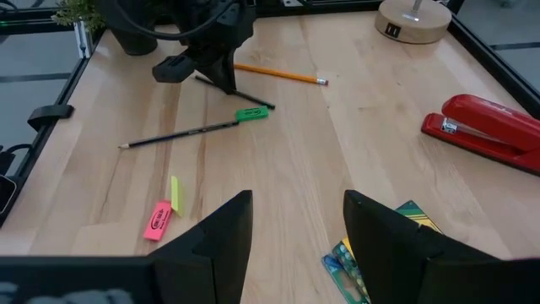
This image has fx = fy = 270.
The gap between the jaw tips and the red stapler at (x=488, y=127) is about 0.349 metres.
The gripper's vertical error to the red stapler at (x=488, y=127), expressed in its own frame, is 0.033 metres down.
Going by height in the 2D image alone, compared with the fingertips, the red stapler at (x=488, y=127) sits higher.
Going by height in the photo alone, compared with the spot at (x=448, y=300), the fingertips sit higher.
